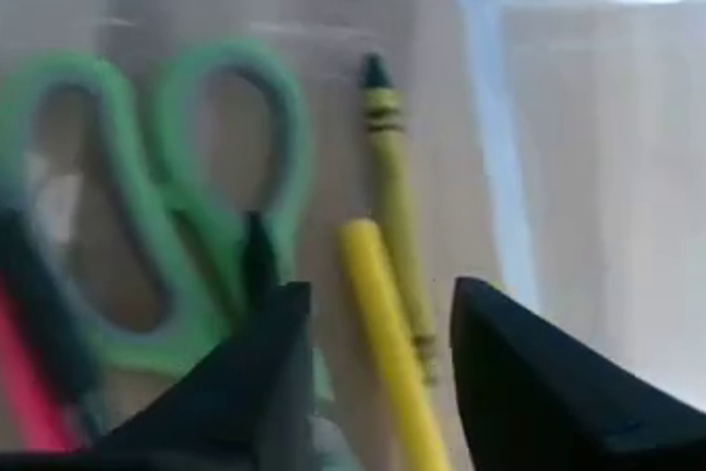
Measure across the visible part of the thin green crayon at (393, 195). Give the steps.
Physical size ≈ 8.1 cm
Edges: (373, 52), (417, 356)
Size in the image = √((417 - 373)² + (356 - 52)²) = 307 px
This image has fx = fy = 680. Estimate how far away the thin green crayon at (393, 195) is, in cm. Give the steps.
Depth = focal length × physical size / size in the image = 680 × 8.1 / 307 = 17.9 cm
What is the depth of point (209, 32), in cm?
17.0
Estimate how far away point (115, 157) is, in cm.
15.1
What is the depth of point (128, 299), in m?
0.151
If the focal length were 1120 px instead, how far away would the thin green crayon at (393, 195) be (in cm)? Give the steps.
Depth = focal length × physical size / size in the image = 1120 × 8.1 / 307 = 29.6 cm
